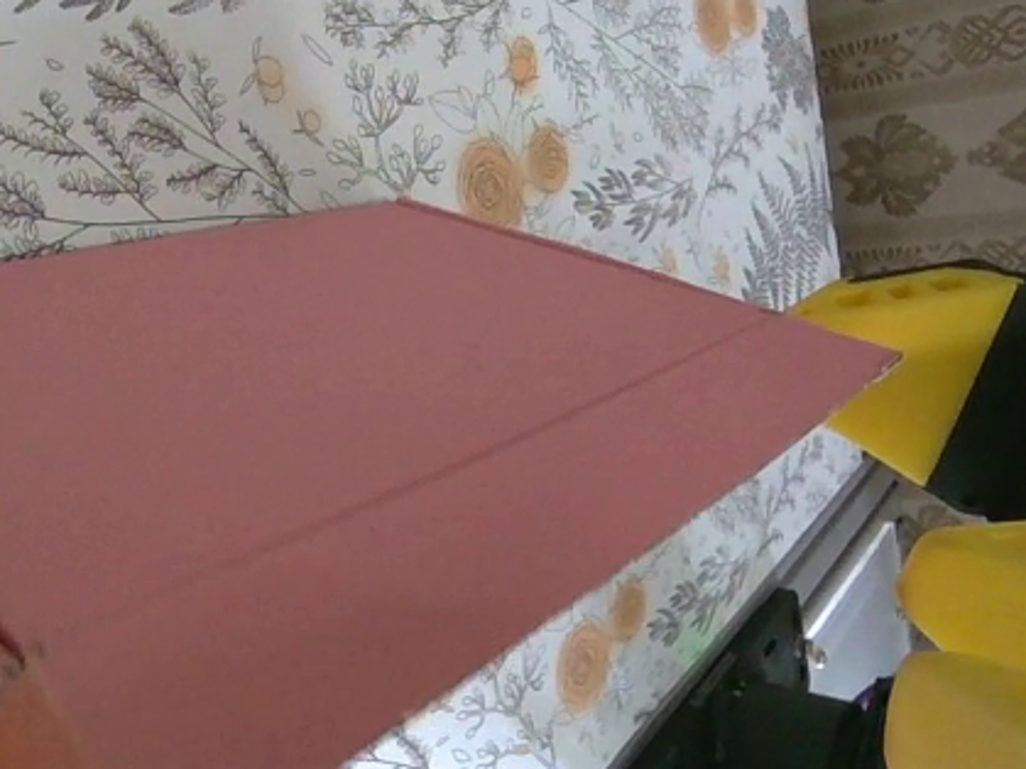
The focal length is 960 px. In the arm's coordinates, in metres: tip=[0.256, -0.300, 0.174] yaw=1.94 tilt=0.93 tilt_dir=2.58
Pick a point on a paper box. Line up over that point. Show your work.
Paper box: at (194, 503)
Spot straight below the gripper: (370, 698)
Error right in the image ≈ 0.004 m
Error up in the image ≈ 0.018 m
Image right, in the arm's axes = (cos(yaw), sin(yaw)) = (cos(1.94), sin(1.94)) = (-0.361, 0.933)
Image up, in the arm's axes = (-sin(yaw), cos(yaw)) = (-0.933, -0.361)
Move = error right × image right + error up × image up = 0.004 × (-0.361, 0.933) + 0.018 × (-0.933, -0.361) = (-0.018, -0.003) m
Target = tip + move = (0.256, -0.300) + (-0.018, -0.003) = (0.238, -0.303) m
Length of the move = √((-0.018)² + (-0.003)²) = 0.018 m
Lined up before the move (within 0.02 m)? 0.018 < 0.02, so yes
